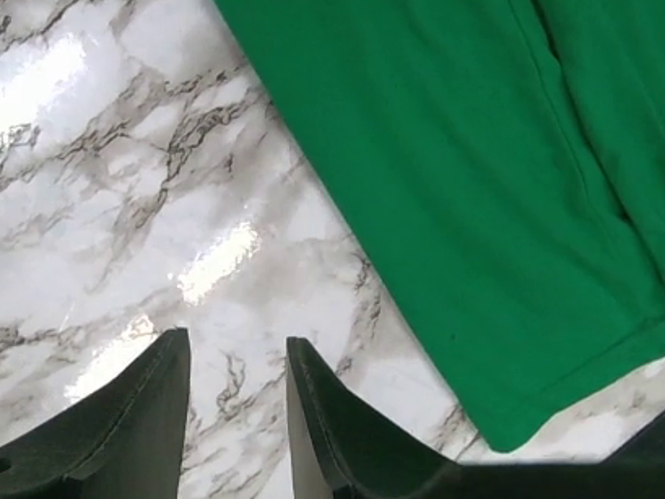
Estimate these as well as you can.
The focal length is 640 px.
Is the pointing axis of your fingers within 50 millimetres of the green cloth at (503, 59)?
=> no
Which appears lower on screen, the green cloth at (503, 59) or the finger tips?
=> the finger tips
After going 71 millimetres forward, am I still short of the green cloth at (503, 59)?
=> yes
